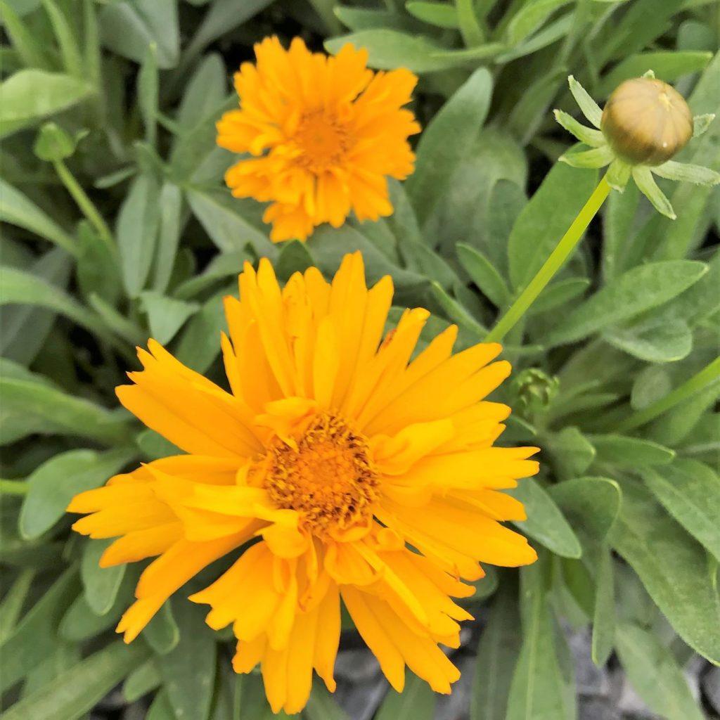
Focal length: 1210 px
Compared with the green leaf at pixel [410, 51], is the flower center at pixel [325, 476] farther from the camera? Answer in JSON.
Answer:
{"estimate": false}
I'm checking: the tickseed bloom at pixel [320, 484] further than 0.3 meters from the camera? Answer in JSON.
Answer:
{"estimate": false}
What's farther from the viewpoint: the spot at pixel [539, 578] or the green stem at pixel [551, 264]? Answer in JSON.
Answer:
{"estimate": "spot at pixel [539, 578]"}
Could you estimate how far the flower bud at pixel [647, 121] is from the camera? [m] Answer in JSON.
Answer:
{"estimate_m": 0.124}
Camera distance of the spot at pixel [628, 12]? [m] Answer in JSON.
Answer:
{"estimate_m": 0.199}
Could you tell me how far apart the tickseed bloom at pixel [320, 484] and the green stem at pixel [551, 264] really are? [m] Answer in JSON.
Answer:
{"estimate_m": 0.039}
